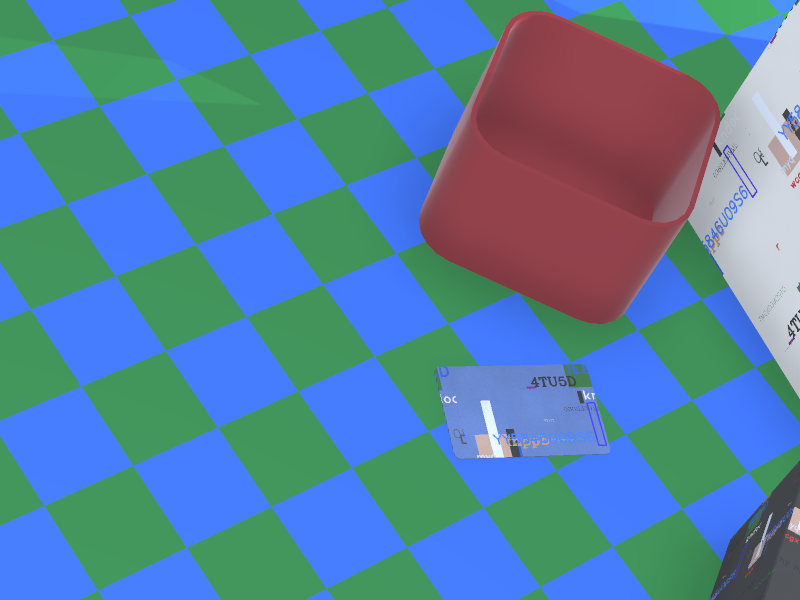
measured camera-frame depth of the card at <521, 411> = 1.09 meters
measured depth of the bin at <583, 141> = 1.19 meters
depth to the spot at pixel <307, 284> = 1.10 meters
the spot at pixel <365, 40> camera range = 1.20 meters
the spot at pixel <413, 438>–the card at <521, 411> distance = 0.06 meters
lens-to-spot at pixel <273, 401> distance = 1.05 meters
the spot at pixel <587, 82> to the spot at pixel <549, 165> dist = 0.06 meters
